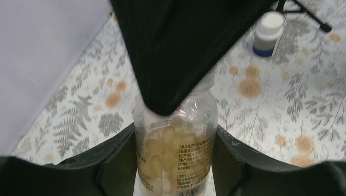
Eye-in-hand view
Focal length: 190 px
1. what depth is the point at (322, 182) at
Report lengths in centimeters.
roughly 3.7 centimeters
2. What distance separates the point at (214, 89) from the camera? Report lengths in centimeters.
roughly 41.7 centimeters
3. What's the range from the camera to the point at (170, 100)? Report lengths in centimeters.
roughly 8.1 centimeters
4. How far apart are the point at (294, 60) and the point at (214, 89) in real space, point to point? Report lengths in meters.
roughly 0.179 meters
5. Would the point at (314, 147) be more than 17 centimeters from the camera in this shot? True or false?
true
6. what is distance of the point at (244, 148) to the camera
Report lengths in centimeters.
roughly 9.1 centimeters
